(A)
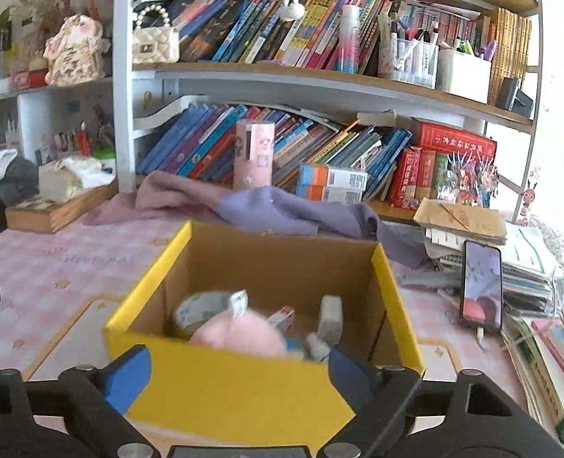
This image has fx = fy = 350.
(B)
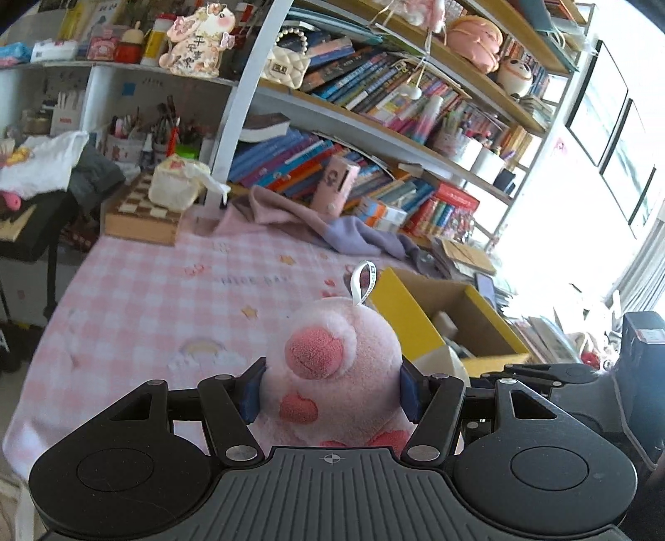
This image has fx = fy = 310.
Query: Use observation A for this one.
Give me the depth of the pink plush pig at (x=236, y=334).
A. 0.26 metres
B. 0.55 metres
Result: A
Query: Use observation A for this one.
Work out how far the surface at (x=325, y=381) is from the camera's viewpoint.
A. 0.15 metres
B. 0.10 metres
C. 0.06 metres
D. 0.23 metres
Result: D
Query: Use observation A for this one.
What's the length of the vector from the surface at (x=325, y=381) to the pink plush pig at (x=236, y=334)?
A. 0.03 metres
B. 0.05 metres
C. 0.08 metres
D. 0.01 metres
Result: C
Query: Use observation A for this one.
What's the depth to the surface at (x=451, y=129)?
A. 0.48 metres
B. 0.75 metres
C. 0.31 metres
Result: B
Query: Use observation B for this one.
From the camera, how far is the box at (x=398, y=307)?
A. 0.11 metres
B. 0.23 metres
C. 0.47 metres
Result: C
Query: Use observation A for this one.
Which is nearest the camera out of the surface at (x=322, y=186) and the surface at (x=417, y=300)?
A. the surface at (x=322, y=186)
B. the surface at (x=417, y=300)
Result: B
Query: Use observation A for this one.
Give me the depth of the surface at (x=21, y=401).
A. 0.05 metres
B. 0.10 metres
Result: A
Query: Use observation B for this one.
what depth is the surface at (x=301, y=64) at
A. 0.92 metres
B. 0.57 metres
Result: B
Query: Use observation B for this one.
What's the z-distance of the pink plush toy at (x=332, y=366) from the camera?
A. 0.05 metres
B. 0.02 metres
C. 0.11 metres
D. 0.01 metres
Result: C
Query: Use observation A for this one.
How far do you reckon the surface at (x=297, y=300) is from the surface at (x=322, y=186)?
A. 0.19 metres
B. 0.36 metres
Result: B
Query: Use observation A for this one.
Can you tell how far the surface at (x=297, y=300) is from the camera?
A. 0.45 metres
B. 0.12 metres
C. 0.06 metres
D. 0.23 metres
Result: A
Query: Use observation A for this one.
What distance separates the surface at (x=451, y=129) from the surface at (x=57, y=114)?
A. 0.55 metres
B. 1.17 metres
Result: B
